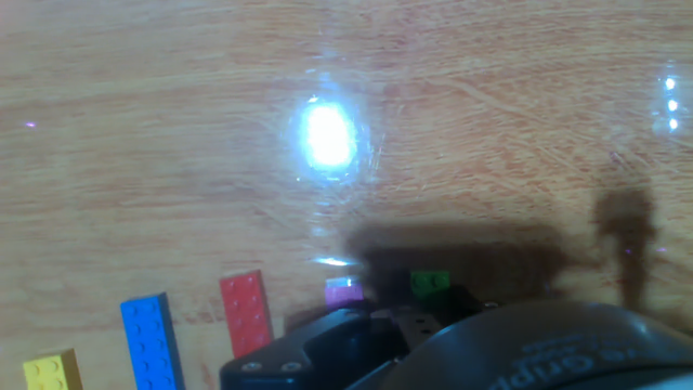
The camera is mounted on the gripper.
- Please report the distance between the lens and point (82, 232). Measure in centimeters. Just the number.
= 21.5
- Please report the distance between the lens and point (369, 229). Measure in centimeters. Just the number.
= 21.7
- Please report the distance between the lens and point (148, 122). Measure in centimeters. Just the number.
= 21.4
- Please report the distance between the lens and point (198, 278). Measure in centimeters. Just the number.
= 21.7
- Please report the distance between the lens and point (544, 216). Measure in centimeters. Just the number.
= 21.9
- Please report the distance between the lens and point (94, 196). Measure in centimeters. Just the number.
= 21.5
